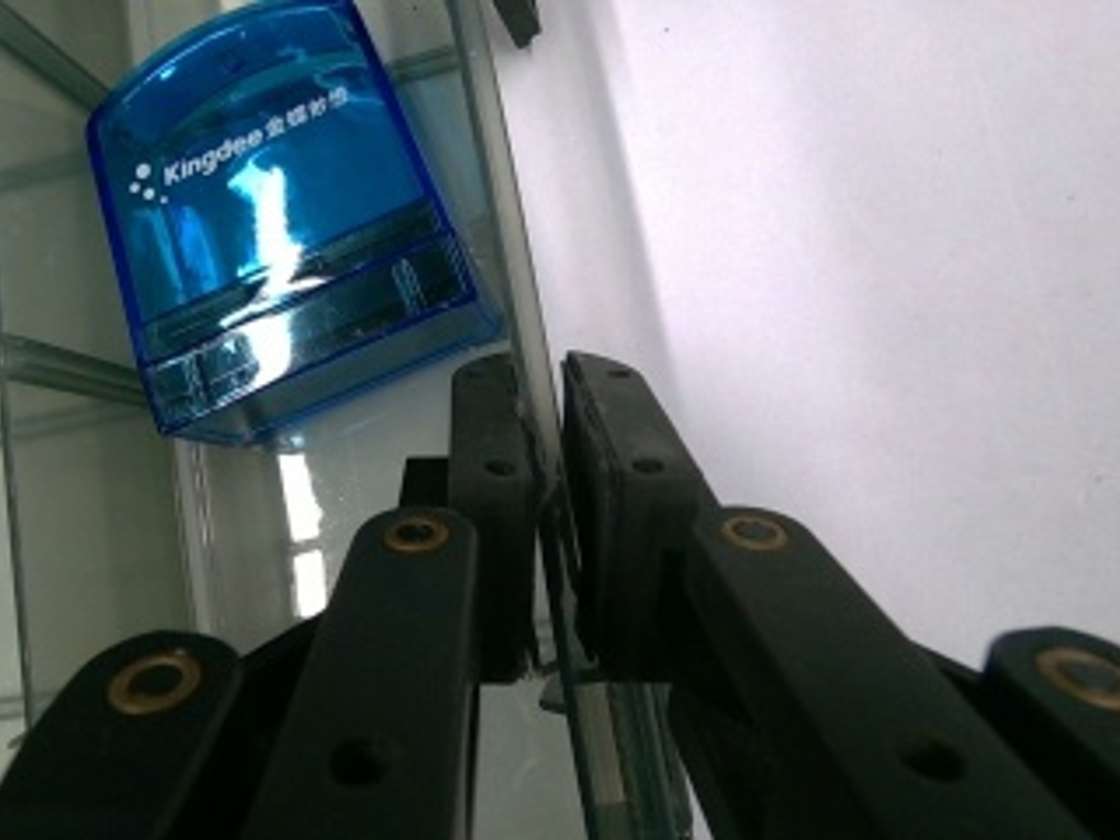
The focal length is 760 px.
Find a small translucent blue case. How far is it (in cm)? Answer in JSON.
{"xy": [295, 271], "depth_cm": 10.6}
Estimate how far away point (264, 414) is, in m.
0.117
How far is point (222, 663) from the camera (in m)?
0.061
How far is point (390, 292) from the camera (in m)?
0.104
